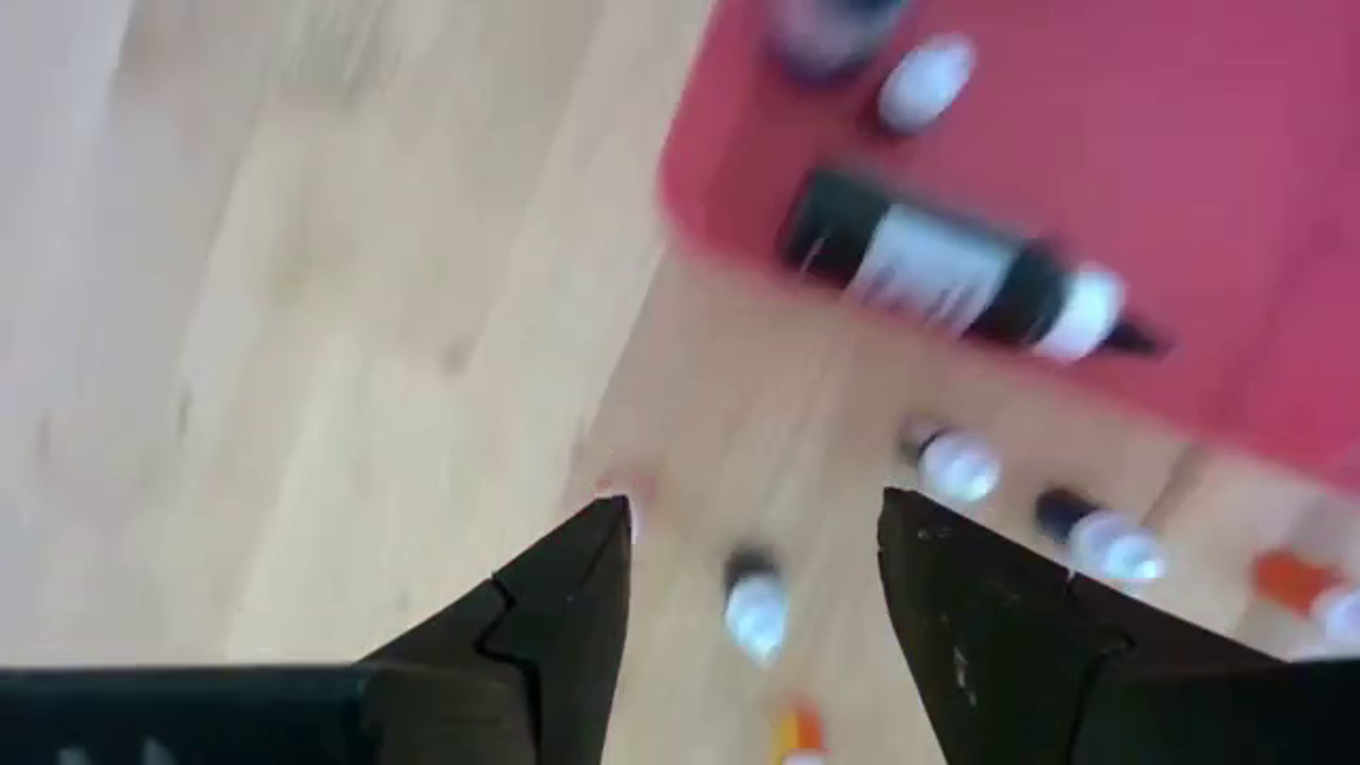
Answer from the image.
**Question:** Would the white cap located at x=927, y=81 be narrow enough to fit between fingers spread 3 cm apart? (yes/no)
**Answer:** yes

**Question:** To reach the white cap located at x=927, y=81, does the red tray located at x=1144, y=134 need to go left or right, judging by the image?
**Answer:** left

